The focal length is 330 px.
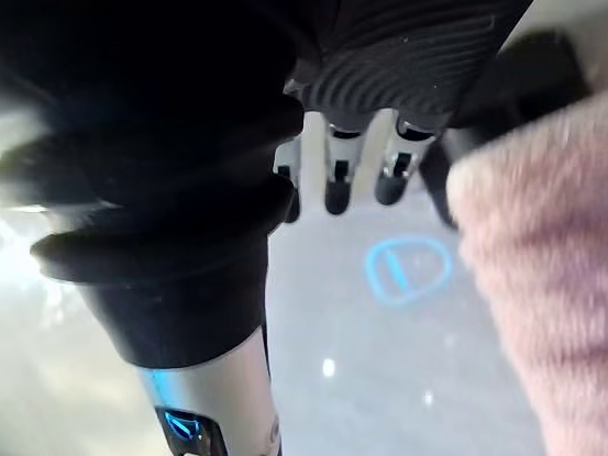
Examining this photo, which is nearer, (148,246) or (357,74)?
(148,246)

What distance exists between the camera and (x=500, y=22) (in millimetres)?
67

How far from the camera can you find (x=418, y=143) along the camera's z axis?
0.406ft

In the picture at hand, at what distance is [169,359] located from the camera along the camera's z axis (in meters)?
0.061

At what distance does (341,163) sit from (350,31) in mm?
85

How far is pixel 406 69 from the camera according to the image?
0.078 meters

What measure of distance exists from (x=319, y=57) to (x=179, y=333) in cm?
5.8

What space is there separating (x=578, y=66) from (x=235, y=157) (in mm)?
138

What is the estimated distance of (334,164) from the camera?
14.9 cm

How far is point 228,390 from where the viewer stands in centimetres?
6.7

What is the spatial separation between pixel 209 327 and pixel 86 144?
35 millimetres

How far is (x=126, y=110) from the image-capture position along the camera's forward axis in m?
0.042

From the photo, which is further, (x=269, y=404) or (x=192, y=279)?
(x=269, y=404)

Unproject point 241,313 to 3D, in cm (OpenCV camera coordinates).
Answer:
(-1.2, 1.6, 6.3)

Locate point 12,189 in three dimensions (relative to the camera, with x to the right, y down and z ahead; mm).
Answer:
(-39, -5, 46)

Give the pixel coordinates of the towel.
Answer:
(585, 303)

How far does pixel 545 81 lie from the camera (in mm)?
126

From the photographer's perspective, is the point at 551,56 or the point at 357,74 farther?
the point at 551,56
